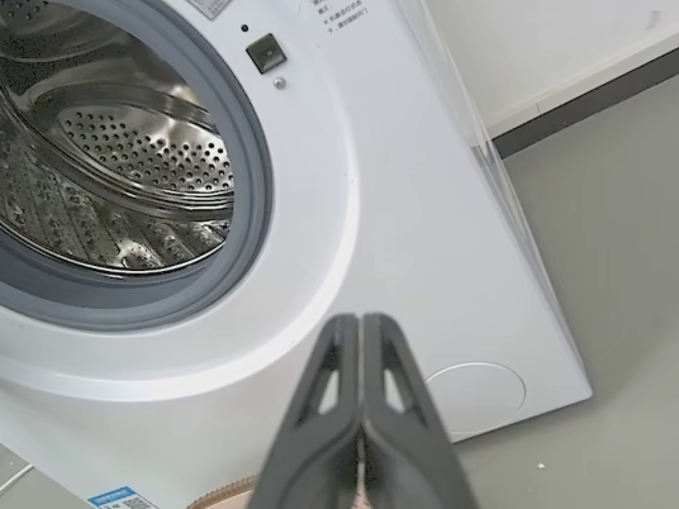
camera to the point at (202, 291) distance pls 58.0 cm.
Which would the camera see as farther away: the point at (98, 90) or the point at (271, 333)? The point at (98, 90).
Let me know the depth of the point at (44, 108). 87.9 cm.
